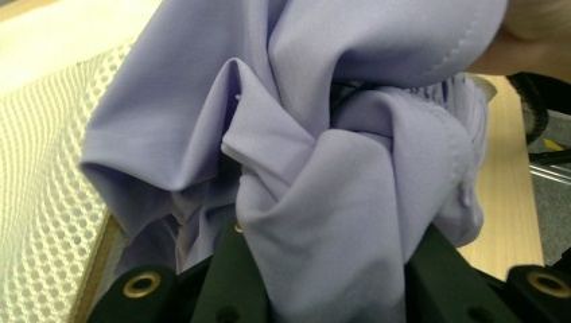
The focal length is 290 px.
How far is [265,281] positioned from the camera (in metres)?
0.062

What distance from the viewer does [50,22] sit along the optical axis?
12.32 inches

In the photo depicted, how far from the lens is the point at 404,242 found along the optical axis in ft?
0.213

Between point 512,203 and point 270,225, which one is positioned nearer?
point 270,225

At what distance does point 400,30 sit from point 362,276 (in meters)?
0.052

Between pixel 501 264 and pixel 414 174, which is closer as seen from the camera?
pixel 414 174

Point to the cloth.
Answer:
(323, 135)

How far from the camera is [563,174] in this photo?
4.849ft

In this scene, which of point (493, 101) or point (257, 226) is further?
point (493, 101)

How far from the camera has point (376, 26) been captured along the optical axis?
6.2 cm

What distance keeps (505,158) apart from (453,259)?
0.838ft

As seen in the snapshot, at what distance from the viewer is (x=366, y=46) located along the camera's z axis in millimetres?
62

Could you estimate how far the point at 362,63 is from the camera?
66 mm

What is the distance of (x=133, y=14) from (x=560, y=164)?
6.552ft

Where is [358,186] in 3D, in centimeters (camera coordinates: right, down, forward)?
(1.5, 0.5, 6.1)

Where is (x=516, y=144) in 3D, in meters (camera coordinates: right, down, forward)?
(0.216, -0.016, 0.272)

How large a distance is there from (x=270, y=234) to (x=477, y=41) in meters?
0.062

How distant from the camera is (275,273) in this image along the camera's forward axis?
6.1 cm
